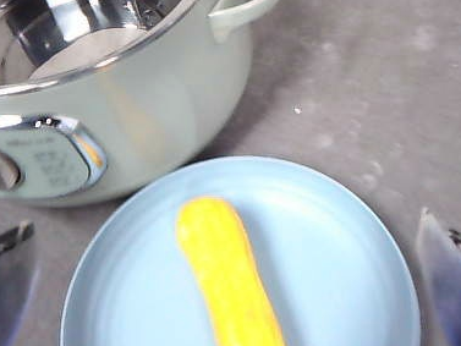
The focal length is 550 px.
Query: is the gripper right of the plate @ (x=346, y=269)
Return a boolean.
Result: false
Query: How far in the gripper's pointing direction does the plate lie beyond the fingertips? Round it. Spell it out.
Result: seventeen centimetres
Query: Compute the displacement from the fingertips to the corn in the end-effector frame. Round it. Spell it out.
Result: right zero centimetres / down twelve centimetres / forward thirteen centimetres
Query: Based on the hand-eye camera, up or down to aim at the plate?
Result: down
